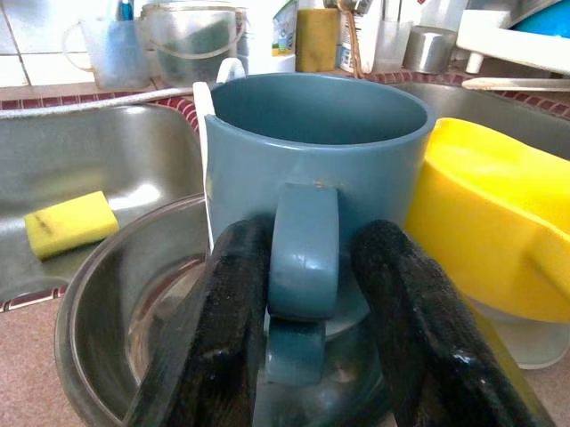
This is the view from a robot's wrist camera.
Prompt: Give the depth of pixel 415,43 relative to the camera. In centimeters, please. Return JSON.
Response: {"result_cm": 63.4}

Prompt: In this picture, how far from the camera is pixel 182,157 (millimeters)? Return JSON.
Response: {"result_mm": 437}

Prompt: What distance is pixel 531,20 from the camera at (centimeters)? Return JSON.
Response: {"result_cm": 60.5}

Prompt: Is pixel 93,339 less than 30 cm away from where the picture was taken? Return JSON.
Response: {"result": true}

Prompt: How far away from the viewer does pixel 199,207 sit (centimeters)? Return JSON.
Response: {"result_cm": 19.4}

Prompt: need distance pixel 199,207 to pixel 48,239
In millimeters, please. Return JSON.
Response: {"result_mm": 322}

